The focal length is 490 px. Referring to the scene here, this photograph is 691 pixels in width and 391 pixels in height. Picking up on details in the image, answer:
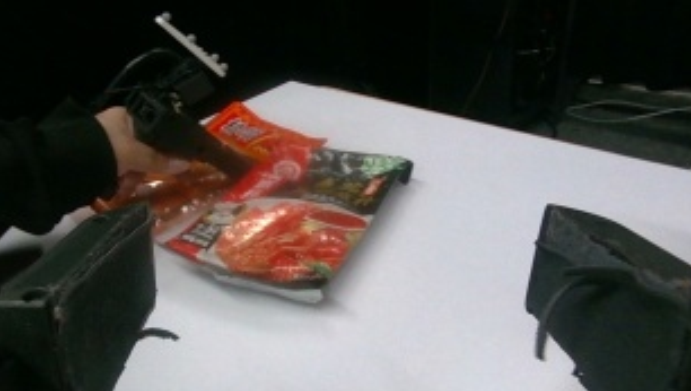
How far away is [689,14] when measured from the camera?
6.222 ft

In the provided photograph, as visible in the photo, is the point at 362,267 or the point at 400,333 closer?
the point at 400,333

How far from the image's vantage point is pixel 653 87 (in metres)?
2.085

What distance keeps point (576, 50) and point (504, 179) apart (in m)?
1.439

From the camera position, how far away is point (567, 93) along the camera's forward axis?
1.855 metres

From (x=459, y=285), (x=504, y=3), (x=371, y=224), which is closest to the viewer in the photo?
(x=459, y=285)

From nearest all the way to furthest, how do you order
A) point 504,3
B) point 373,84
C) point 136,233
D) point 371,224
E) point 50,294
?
point 50,294 < point 136,233 < point 371,224 < point 504,3 < point 373,84

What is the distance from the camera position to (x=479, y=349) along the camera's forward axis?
0.315 metres

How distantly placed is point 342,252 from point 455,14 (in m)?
1.395

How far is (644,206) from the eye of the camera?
16.80 inches

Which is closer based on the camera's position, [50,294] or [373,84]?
[50,294]

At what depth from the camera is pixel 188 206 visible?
472mm

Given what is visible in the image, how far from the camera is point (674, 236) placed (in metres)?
0.393

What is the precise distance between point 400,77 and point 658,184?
4.440 ft

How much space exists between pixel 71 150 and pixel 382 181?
0.266 metres

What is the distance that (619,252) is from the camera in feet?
0.260

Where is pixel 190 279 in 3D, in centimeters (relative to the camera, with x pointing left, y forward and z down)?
(12.8, 39.4, 6.9)

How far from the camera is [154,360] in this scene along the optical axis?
32.2 centimetres

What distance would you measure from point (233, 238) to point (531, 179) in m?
0.281

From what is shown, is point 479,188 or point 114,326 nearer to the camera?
point 114,326

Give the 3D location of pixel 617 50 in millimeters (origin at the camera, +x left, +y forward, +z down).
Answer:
(-1082, 2104, -578)

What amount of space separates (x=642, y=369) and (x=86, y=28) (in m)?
1.246

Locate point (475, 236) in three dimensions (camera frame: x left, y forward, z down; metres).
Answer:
(-0.104, 0.413, 0.033)
